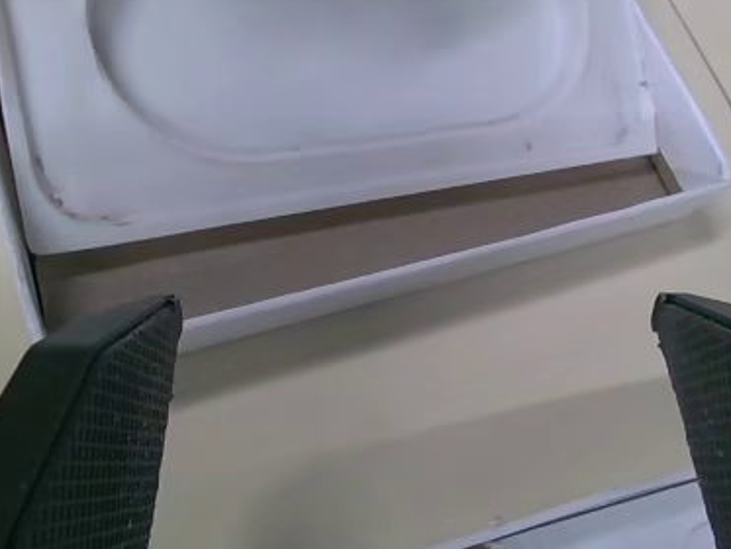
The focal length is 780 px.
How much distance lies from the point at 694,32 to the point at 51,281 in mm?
225

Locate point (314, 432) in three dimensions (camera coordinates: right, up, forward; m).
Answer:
(-0.011, -0.033, 0.161)

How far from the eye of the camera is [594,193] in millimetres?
212

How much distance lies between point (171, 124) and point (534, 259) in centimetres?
9.5

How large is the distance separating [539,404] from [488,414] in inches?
0.54

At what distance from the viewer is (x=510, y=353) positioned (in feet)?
0.60

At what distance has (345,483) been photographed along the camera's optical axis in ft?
0.52

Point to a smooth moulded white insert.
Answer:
(306,16)

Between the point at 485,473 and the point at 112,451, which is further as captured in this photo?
the point at 485,473

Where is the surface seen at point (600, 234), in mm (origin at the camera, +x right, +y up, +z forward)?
(61, 11, 203)

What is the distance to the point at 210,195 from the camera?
0.514 feet

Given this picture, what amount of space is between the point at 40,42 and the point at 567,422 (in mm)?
138

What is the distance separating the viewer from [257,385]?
0.16 metres

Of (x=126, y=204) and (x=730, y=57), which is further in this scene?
(x=730, y=57)

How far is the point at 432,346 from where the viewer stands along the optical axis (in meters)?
0.18

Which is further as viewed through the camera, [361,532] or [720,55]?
[720,55]

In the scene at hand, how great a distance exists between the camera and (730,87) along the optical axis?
0.850ft

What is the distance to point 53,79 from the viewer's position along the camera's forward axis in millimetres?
144
